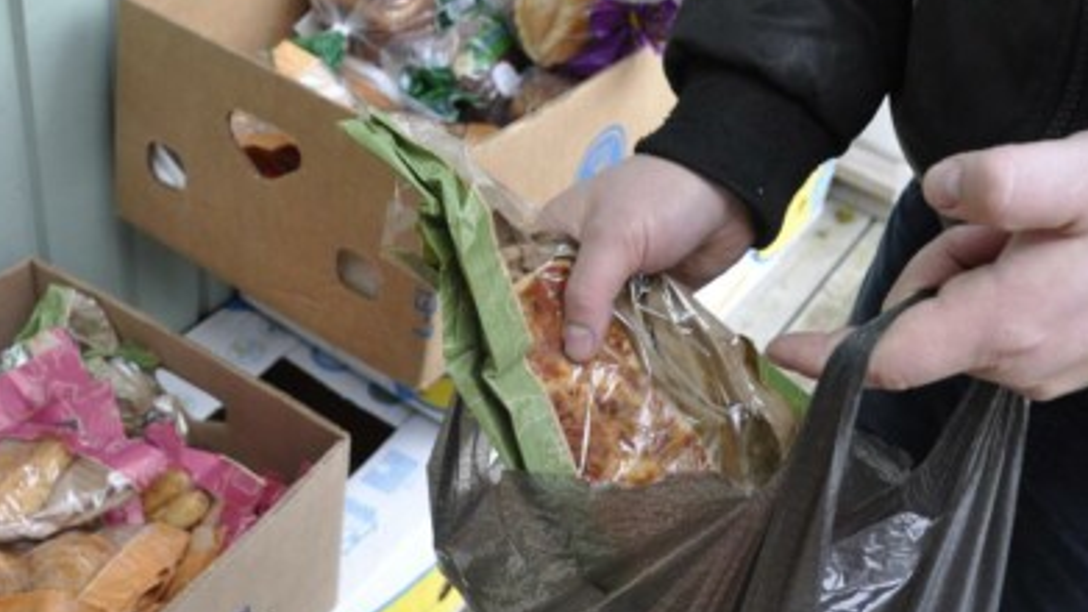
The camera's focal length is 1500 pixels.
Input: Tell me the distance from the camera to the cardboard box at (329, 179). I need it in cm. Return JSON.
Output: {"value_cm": 125.1}
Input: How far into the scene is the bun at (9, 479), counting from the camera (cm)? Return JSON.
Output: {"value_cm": 109.3}
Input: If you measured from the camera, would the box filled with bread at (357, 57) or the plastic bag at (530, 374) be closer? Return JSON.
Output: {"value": "plastic bag"}
